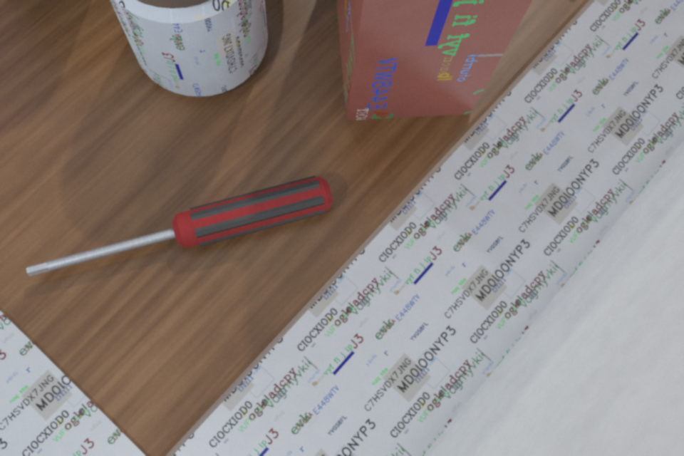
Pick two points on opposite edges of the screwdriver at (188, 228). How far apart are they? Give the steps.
Real size ≈ 15.2 cm
Edge pixels: (26, 271), (331, 191)
Size in pixels = √((331 − 26)² + (271 − 191)²) = 315 px
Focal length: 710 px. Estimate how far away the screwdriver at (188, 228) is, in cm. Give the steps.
Depth = focal length × real size / size in pixels = 710 × 15.2 / 315 = 34.3 cm
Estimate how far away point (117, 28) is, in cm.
39.2
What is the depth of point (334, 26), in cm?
39.9
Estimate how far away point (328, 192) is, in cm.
35.6
